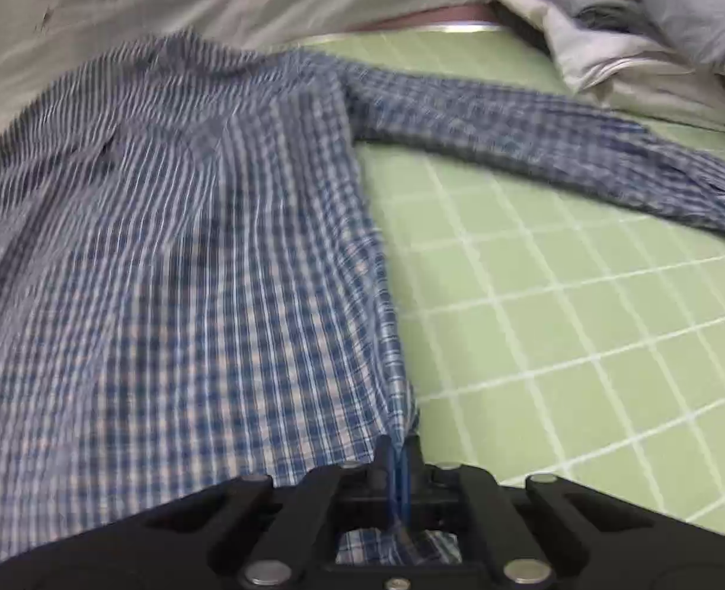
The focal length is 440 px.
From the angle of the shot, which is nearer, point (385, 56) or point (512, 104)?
point (512, 104)

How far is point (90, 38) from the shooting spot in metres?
0.469

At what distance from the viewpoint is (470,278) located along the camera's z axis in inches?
9.10

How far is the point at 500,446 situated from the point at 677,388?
0.101 meters

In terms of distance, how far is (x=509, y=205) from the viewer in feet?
0.885

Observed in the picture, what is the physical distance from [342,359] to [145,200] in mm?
199

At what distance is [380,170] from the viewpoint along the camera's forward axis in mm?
303

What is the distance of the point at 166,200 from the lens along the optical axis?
0.283 meters

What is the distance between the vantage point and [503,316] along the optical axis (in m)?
0.213

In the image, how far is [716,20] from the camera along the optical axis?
237 mm

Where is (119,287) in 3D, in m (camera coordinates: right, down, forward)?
(-0.147, -0.007, 0.238)

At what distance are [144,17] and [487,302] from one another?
0.608 metres

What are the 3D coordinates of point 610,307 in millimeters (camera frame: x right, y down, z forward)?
(133, 4, 211)

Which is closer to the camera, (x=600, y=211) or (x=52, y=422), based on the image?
(x=52, y=422)

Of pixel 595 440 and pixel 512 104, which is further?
pixel 512 104

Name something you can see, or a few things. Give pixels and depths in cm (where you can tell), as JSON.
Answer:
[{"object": "shirt", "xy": [154, 279]}, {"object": "mat", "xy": [629, 339], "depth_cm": 19.7}]

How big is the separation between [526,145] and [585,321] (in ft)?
0.498

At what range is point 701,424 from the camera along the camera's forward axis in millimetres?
162
